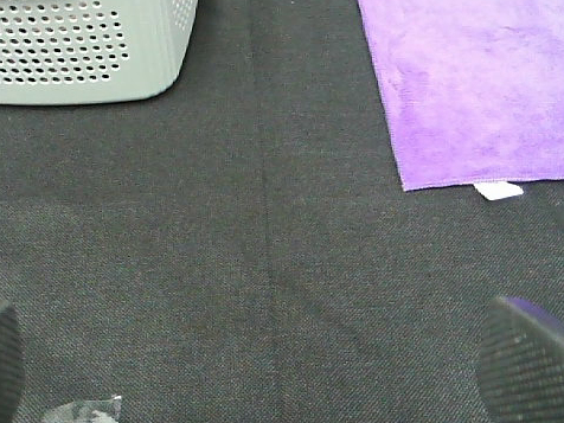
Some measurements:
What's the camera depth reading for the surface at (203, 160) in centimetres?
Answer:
In this image, the depth of the surface at (203, 160) is roughly 38 centimetres.
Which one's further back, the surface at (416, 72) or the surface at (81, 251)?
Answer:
Depth comparison of the surface at (416, 72) and the surface at (81, 251): the farther is the surface at (416, 72).
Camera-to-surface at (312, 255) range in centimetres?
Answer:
The camera sees the surface at (312, 255) at a depth of 34 centimetres.
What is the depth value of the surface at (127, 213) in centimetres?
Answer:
The surface at (127, 213) sits 35 centimetres from the camera.
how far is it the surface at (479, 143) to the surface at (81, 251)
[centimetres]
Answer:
The distance separating the surface at (479, 143) and the surface at (81, 251) is roughly 26 centimetres.
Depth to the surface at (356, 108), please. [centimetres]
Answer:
Measured from the camera, the surface at (356, 108) is 41 centimetres away.
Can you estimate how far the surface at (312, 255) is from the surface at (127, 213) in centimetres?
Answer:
A straight line from the surface at (127, 213) to the surface at (312, 255) would be 11 centimetres long.
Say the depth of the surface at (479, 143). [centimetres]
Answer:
Along the camera's viewing axis, the surface at (479, 143) is 39 centimetres out.
